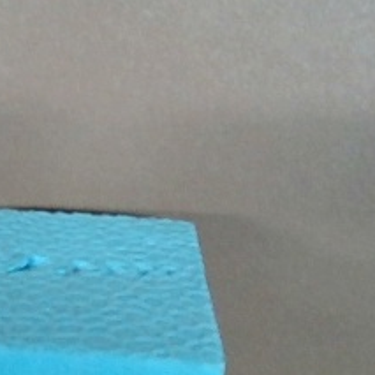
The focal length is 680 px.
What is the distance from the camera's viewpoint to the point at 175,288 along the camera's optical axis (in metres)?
0.130

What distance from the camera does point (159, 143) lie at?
180mm

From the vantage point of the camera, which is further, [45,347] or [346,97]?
[346,97]

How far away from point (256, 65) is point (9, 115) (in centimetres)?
6.5

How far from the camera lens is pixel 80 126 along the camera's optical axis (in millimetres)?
177

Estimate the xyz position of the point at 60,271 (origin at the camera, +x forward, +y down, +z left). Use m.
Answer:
(0.130, 0.016, 0.024)

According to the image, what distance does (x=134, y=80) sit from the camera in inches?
6.94

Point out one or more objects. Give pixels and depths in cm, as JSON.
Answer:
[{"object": "light blue block", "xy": [45, 352], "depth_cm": 10.6}]

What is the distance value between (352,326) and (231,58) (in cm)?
8.1

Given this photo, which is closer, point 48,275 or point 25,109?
point 48,275

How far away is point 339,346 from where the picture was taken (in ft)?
0.642

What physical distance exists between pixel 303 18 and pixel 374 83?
0.084 feet

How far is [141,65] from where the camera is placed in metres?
0.176

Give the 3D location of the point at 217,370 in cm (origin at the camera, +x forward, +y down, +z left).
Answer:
(11.1, 2.9, -0.4)

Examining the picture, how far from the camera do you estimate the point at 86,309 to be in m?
0.119

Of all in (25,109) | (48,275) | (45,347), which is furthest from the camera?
(25,109)

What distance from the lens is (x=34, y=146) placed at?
6.93 inches
